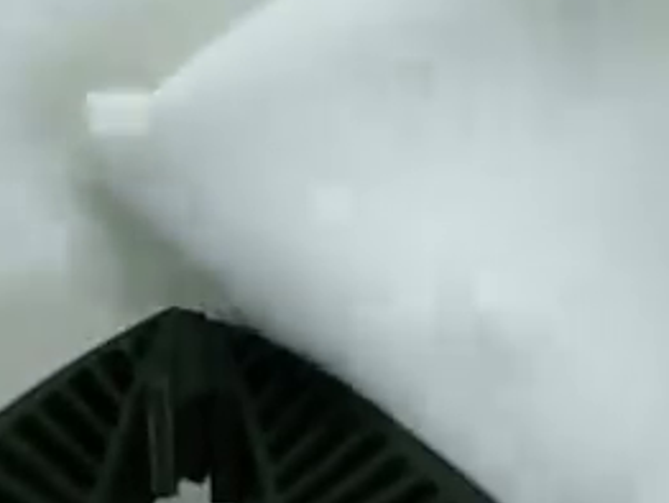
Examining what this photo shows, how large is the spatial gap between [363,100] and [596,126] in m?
0.028

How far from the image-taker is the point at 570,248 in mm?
142

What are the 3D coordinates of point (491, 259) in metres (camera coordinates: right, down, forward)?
(0.019, 0.001, 0.141)

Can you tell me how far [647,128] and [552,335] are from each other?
2.7 centimetres

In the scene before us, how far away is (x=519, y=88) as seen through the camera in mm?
138

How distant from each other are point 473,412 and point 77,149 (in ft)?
0.191

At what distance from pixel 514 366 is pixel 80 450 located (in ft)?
0.193

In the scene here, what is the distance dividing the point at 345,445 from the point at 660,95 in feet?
0.202

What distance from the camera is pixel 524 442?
0.145 meters

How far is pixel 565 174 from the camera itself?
14.1 cm

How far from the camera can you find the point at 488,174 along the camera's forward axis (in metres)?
0.140

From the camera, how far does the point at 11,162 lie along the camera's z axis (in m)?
0.139

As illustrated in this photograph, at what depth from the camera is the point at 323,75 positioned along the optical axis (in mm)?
135

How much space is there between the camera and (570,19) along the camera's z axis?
0.137m

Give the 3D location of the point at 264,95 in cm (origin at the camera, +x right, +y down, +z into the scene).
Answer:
(-0.8, -1.8, 13.5)

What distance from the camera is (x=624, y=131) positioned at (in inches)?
5.51

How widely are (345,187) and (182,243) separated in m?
0.021

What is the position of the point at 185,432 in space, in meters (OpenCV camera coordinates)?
(-0.015, 0.018, 0.117)
